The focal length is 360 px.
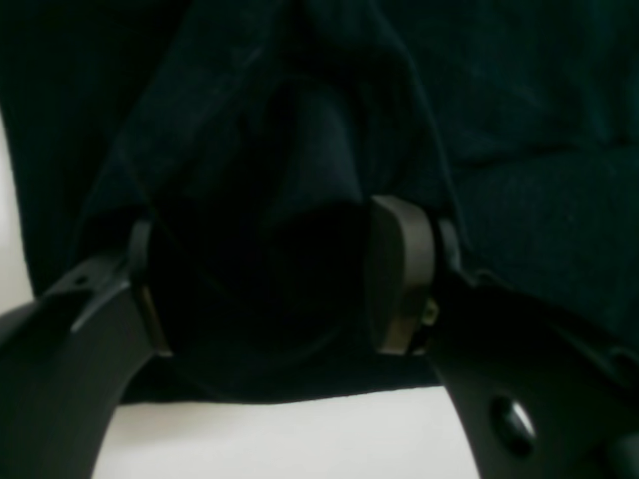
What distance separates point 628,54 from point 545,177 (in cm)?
5.5

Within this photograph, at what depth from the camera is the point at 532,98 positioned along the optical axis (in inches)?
5.23

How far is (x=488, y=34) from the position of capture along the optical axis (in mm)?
128

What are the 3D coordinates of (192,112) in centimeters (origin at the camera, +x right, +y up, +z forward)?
(-3.8, 3.8, 10.5)

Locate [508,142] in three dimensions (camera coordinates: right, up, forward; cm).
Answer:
(6.7, 3.5, 13.4)

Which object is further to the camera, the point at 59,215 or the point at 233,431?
the point at 233,431

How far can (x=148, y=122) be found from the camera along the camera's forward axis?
10.2 centimetres

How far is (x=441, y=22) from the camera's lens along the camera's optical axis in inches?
4.93

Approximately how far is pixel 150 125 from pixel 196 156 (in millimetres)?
15

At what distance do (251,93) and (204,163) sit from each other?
0.086ft

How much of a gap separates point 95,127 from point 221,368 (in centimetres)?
8.7

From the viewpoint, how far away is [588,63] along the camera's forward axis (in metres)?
0.136

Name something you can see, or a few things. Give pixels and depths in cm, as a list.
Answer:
- T-shirt (522, 133): 13.4 cm

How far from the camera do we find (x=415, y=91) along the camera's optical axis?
0.122 meters

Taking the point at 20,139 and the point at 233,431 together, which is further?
the point at 233,431

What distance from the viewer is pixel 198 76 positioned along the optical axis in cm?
10.5

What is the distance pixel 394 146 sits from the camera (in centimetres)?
12.5
